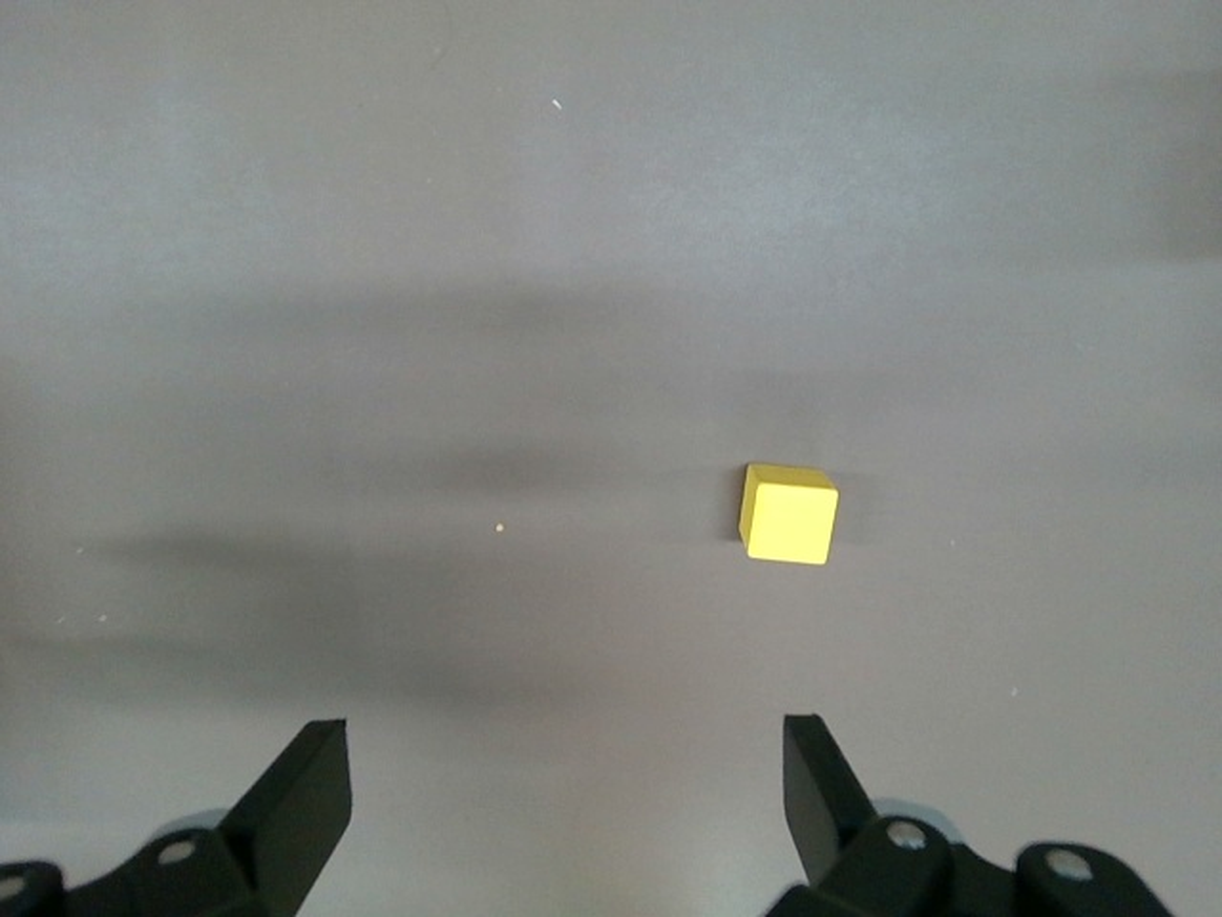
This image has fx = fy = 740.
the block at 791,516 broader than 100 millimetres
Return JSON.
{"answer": false}
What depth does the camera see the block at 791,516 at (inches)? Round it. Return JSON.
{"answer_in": 18}
